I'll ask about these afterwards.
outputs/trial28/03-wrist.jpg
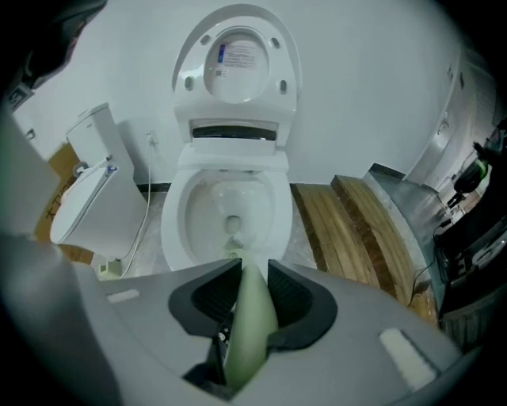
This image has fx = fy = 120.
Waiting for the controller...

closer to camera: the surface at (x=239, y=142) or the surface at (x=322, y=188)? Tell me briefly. The surface at (x=239, y=142), it seems.
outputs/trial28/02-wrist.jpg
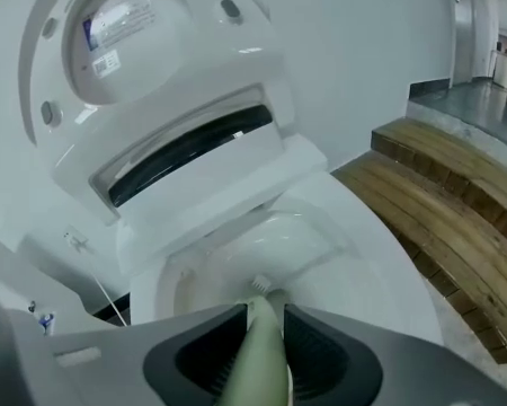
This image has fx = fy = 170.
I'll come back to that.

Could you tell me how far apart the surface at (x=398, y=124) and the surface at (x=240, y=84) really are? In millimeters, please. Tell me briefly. ~915 millimeters
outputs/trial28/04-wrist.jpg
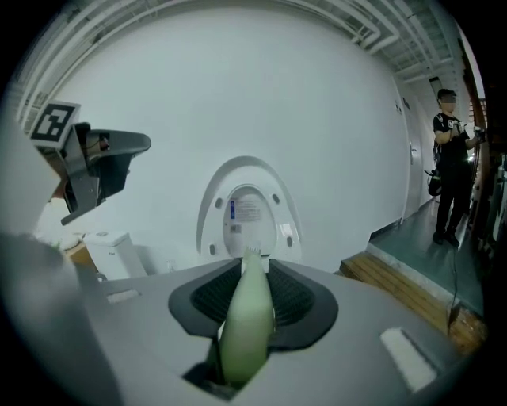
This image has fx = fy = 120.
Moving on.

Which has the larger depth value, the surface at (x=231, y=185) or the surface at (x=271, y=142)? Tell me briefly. The more distant is the surface at (x=271, y=142).
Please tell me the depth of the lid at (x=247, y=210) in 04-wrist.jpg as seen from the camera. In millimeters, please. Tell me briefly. I'd estimate 515 millimeters.
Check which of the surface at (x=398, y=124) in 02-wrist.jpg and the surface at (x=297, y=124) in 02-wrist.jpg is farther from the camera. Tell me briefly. Probably the surface at (x=398, y=124) in 02-wrist.jpg.
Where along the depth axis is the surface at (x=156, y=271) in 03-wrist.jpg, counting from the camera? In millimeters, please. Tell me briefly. I'd say 470 millimeters.
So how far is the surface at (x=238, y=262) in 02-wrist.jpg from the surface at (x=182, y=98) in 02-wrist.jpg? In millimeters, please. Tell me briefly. Around 320 millimeters, point to point.
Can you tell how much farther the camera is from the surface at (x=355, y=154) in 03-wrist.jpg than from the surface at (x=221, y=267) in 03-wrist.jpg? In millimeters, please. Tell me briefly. My estimate is 597 millimeters.
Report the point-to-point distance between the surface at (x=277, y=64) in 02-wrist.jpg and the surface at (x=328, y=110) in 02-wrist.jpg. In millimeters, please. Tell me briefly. About 420 millimeters apart.
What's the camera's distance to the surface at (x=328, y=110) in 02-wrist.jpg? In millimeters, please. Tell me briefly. Somewhere near 542 millimeters.
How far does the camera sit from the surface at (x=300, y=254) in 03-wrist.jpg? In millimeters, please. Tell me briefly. Roughly 617 millimeters from the viewpoint.
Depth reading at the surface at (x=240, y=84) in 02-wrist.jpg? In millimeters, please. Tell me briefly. Approximately 222 millimeters.
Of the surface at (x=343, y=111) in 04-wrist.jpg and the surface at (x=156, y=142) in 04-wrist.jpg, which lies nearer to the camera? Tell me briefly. Should be the surface at (x=156, y=142) in 04-wrist.jpg.
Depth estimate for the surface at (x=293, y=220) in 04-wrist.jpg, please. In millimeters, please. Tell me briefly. Somewhere near 467 millimeters.
